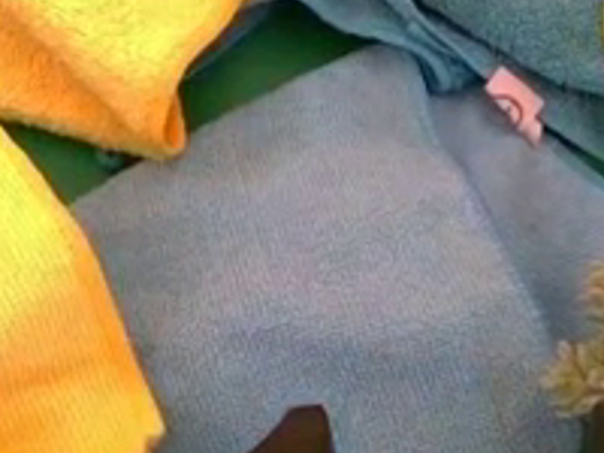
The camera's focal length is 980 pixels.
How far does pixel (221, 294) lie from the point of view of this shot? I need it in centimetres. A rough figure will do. around 28 cm
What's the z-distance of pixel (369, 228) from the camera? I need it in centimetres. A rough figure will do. around 29 cm
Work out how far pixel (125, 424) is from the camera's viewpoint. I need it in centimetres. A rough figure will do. around 25 cm
